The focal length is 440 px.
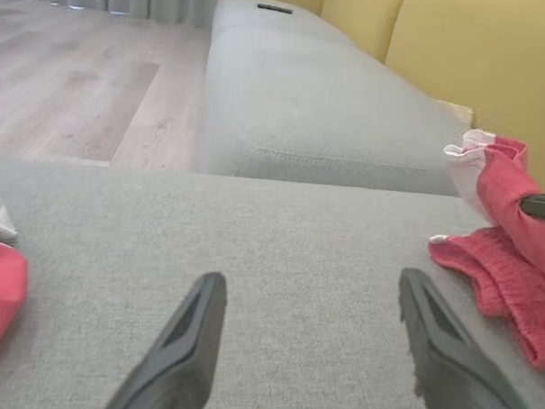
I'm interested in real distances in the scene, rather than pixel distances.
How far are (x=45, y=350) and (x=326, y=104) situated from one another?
67.4 cm

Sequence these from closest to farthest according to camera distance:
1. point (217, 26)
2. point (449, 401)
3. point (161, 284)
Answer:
point (449, 401)
point (161, 284)
point (217, 26)

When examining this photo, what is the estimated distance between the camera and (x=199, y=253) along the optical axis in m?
0.318

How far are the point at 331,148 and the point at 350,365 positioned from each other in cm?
48.0

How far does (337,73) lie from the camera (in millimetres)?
1038

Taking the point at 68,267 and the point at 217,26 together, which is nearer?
the point at 68,267

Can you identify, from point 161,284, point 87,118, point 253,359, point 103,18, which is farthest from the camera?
point 103,18

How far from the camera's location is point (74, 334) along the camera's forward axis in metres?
0.239

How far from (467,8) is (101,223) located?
1166mm

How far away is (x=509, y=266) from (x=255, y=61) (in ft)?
2.904

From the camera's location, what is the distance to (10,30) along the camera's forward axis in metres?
2.506

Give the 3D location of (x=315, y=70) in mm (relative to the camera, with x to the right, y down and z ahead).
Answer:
(101, -304, 1032)

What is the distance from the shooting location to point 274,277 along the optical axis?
0.998ft

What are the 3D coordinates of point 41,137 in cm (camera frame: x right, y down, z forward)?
(-68.2, -19.6, 137.8)

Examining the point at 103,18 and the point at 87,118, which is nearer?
the point at 87,118

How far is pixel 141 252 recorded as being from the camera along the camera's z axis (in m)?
0.310

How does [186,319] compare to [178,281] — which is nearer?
[186,319]

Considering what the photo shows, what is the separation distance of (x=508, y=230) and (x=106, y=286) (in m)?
0.253

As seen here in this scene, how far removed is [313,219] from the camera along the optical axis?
15.40 inches

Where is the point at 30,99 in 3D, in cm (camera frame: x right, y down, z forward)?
(-84.9, -36.6, 164.4)

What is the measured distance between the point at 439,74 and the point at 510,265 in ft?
3.654

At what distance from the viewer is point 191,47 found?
2.952 m

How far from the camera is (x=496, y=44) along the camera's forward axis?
3.282 ft
